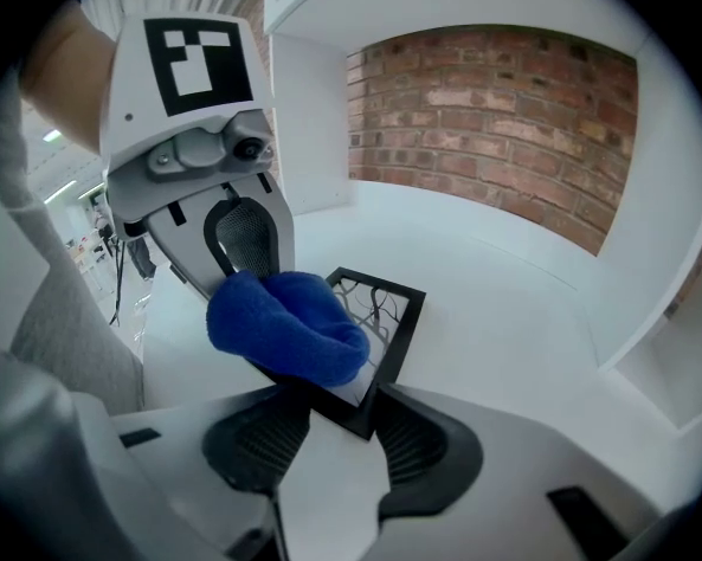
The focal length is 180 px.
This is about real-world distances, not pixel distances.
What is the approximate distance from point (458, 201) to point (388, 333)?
0.375 m

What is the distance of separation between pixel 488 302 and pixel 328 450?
0.229 metres

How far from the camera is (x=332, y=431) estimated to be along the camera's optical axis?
0.293ft

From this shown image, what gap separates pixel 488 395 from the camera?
0.104m

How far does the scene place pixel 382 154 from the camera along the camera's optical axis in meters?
0.513

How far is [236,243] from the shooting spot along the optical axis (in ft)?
0.424

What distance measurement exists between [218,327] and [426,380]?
147 mm

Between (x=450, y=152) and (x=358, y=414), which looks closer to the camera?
(x=358, y=414)

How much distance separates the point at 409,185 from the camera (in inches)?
19.91

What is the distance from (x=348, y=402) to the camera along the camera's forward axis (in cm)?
10.4

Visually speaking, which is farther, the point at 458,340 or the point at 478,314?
the point at 478,314

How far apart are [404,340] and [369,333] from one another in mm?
30

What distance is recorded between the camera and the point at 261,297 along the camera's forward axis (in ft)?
0.323

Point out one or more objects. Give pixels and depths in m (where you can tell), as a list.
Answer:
- cloth (289,327): 0.094 m
- brick wall (500,115)

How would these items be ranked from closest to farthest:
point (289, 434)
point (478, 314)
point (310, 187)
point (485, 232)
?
1. point (289, 434)
2. point (478, 314)
3. point (485, 232)
4. point (310, 187)

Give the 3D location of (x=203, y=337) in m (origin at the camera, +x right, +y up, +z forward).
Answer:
(-0.149, -0.056, 0.143)

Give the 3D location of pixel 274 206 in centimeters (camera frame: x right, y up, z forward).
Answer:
(-6.0, 5.9, 13.1)

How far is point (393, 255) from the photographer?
0.281 metres
